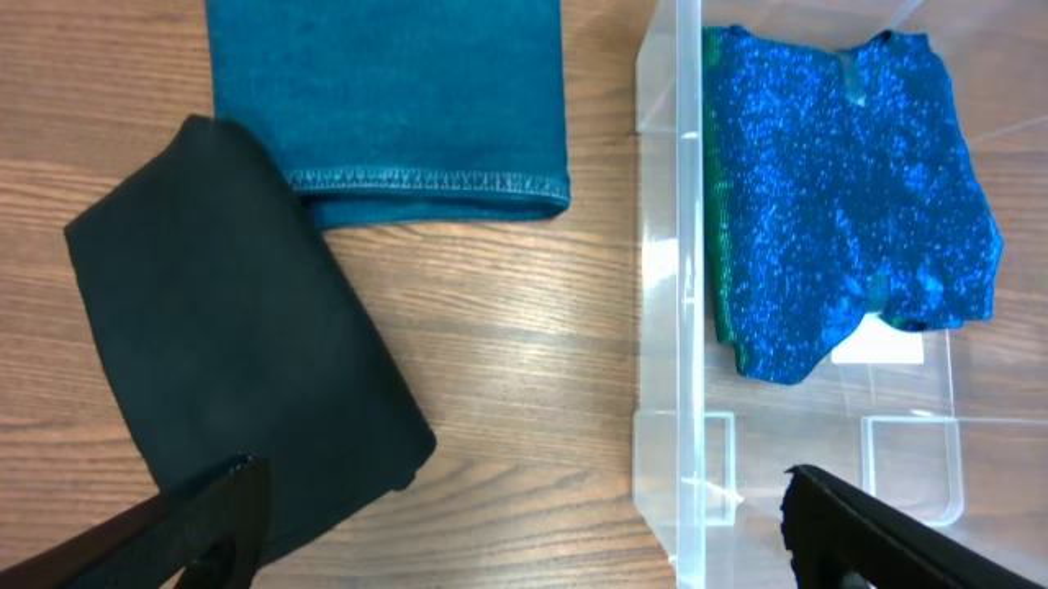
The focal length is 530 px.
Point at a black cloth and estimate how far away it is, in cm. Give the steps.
Pixel: (249, 365)
Edge pixels: (134, 174), (333, 523)
Span in the image = sqrt((333 - 134)**2 + (523 - 174)**2) = 402 px
True span ~ 22.4 cm
Distance from the camera = focal length * true span / span in the image = 530 * 22.4 / 402 = 29.5 cm
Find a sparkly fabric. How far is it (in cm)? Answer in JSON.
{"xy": [853, 234], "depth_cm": 35.2}
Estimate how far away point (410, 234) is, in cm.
36.7
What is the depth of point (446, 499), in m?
0.349
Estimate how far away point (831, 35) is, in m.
0.377
